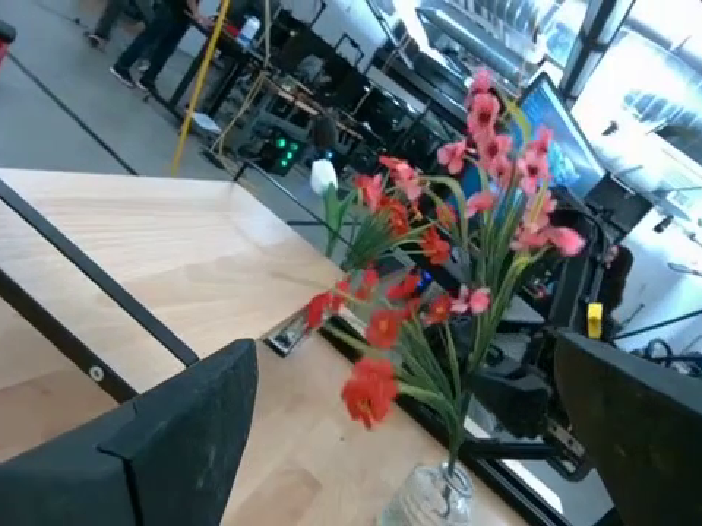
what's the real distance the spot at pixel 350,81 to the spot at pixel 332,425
429.3 cm.
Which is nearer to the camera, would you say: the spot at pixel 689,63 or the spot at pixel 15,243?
The spot at pixel 15,243.
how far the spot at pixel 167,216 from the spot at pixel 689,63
494.0 cm.
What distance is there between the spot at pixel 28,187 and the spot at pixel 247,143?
411.8 cm.
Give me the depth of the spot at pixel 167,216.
40.3 cm.
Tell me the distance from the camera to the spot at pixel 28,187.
30.3 cm.
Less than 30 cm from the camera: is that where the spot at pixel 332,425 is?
No.
